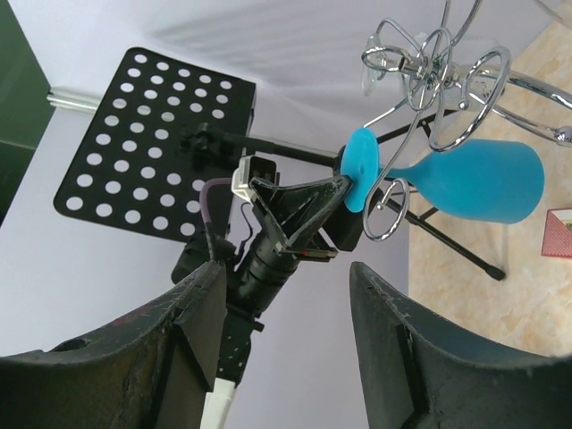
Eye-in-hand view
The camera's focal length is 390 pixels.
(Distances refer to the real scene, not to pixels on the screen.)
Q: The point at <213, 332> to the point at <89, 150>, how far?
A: About 0.608 meters.
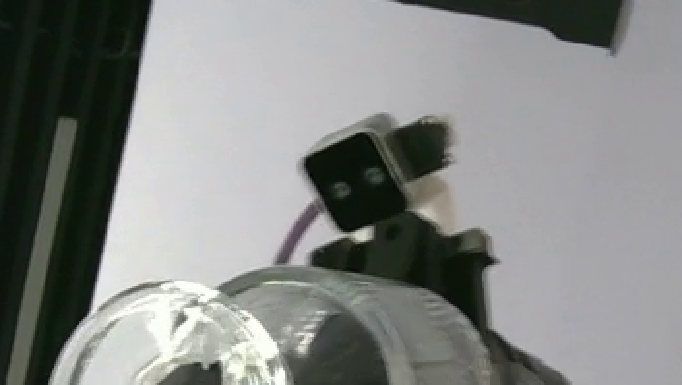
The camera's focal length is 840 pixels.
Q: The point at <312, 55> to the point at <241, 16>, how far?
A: About 0.088 meters.
